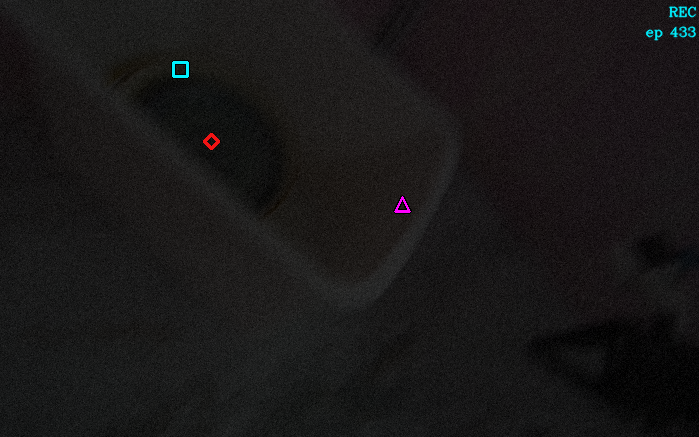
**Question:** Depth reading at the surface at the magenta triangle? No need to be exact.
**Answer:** 37 cm

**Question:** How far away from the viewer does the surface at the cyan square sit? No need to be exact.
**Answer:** 40 cm

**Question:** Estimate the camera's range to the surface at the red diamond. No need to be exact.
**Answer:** 41 cm

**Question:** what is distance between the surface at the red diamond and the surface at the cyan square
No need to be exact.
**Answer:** 7 cm

